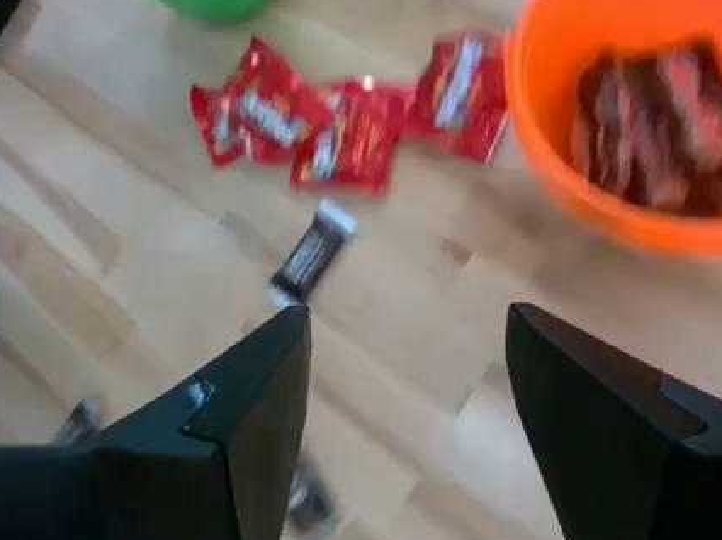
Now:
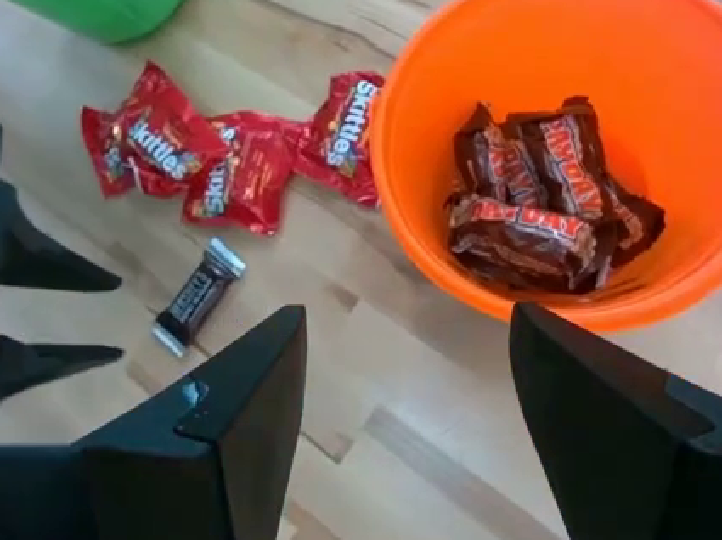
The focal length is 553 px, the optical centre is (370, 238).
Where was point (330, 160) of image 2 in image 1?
[437, 120]
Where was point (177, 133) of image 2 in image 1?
[284, 102]
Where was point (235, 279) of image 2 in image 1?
[346, 239]
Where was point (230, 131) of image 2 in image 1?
[335, 98]
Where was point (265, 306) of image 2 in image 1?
[376, 264]
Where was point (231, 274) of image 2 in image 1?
[342, 234]
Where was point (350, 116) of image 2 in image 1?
[456, 76]
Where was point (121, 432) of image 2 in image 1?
on the gripper
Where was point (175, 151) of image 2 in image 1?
[283, 120]
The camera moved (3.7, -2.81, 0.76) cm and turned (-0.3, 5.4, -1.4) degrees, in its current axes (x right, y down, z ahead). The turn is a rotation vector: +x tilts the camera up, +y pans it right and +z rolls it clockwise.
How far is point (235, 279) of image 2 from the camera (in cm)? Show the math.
Same point in image 1: (346, 239)
Lens distortion: small
Without the rotation = (346, 239) rotated by (0.3, -5.4, 1.4) degrees = (293, 235)
Shift in x = 293 - 235 = 58 px
Pixels from centre = 293 - 370 = -77 px
Depth = (focal length * move right - pixels from centre * move ahead) / shift = (553 * 3.7 - (-77) * 0.76) / 58 = (2046.1 - (-58.52)) / 58 = 2104.62 / 58 = 36.3 cm
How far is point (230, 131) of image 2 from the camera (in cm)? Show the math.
Same point in image 1: (335, 98)
Lens distortion: small
Without the rotation = (335, 98) rotated by (0.3, -5.4, 1.4) degrees = (286, 92)
Shift in x = 286 - 230 = 56 px
Pixels from centre = 286 - 370 = -84 px
Depth = (focal length * move right - pixels from centre * move ahead) / shift = (553 * 3.7 - (-84) * 0.76) / 56 = (2046.1 - (-63.84)) / 56 = 2109.94 / 56 = 37.7 cm
